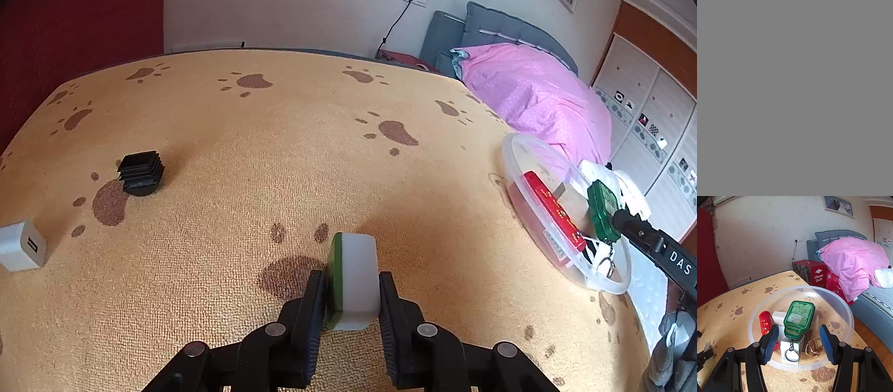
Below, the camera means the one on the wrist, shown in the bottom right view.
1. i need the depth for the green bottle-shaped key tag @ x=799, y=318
5.5in
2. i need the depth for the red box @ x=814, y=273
48.1in
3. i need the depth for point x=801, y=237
57.6in
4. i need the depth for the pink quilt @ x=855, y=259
31.6in
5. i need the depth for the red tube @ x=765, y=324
6.8in
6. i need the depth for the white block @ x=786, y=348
4.9in
